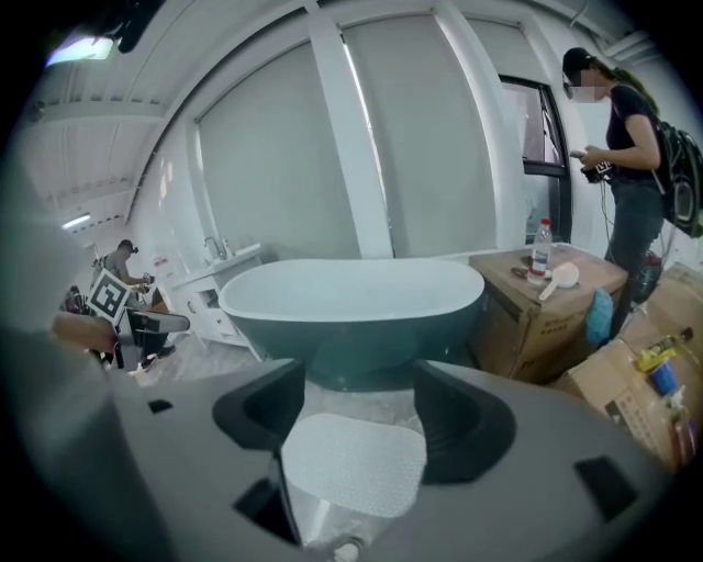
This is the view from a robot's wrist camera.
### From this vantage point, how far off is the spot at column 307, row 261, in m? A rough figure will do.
1.18 m

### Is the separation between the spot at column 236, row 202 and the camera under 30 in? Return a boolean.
false

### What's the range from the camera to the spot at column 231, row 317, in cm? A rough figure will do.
58 cm

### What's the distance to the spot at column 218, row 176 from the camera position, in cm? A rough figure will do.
123 cm

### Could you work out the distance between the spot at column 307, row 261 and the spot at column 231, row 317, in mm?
678 mm

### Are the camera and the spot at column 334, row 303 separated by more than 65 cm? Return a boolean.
true

